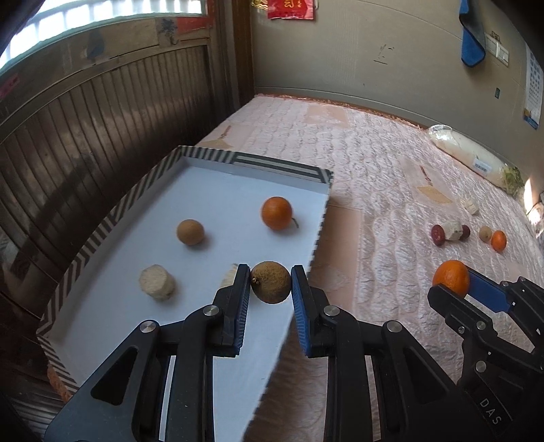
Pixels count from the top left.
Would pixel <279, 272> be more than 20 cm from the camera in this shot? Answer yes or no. No
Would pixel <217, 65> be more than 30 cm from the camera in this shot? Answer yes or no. Yes
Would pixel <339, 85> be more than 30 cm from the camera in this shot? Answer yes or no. Yes
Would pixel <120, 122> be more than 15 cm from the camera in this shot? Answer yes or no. Yes
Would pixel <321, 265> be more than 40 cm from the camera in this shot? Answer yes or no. No
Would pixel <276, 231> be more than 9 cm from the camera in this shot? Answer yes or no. Yes
